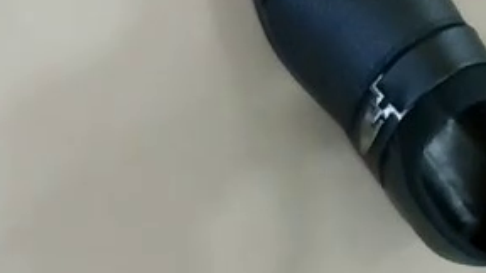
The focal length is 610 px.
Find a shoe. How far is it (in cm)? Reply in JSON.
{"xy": [355, 10], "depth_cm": 29.3}
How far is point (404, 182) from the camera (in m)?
0.31
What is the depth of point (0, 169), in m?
0.31
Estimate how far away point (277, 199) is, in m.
0.37
